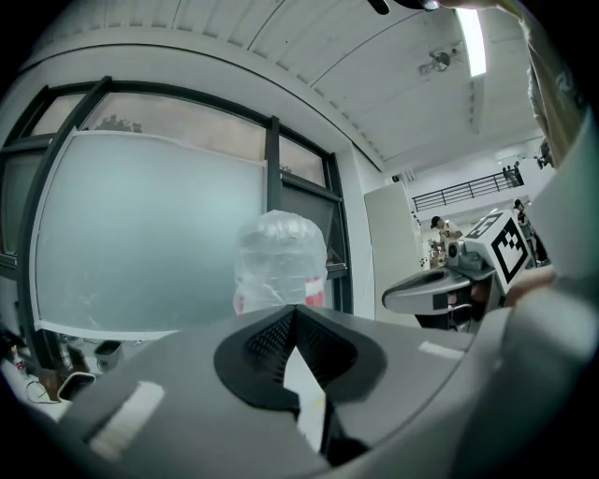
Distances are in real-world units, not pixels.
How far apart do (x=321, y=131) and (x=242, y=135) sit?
0.934 metres

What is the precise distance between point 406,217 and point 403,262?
0.412m

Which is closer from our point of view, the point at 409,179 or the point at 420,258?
the point at 420,258

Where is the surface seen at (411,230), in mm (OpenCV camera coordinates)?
(1016, -51, 1065)

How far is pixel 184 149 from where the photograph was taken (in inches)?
28.36

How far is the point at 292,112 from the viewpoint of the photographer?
117.7 cm

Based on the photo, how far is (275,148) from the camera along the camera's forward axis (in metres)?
1.131

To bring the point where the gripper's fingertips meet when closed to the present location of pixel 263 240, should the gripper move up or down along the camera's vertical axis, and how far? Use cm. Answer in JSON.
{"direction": "up", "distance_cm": 4.4}

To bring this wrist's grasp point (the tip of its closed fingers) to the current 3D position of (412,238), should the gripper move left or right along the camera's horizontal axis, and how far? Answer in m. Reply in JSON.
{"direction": "right", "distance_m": 1.011}

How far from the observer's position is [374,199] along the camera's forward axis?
1.362 m

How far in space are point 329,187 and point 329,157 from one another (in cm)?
48.4

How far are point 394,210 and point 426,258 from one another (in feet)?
3.031

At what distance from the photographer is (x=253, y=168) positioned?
105.9cm

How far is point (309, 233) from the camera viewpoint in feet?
1.131

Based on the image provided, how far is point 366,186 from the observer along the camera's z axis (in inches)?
64.32

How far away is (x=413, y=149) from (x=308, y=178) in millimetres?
2290

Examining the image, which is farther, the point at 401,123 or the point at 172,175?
the point at 401,123

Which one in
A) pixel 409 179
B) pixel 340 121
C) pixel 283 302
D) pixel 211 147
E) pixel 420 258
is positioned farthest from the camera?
pixel 409 179

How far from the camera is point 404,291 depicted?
0.444 feet

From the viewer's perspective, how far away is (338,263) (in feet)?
5.165

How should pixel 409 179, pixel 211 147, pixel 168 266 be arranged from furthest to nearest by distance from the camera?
1. pixel 409 179
2. pixel 211 147
3. pixel 168 266

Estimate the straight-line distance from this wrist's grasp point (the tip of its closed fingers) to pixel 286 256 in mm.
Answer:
190

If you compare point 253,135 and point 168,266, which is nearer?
point 168,266

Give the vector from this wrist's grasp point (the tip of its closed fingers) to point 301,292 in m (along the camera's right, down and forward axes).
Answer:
(0.001, 0.071, 0.189)

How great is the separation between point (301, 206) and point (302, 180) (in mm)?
246

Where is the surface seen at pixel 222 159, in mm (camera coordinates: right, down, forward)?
(-558, -570, 899)

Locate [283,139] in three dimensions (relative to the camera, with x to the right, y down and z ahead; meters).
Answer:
(-0.160, -1.064, 1.375)
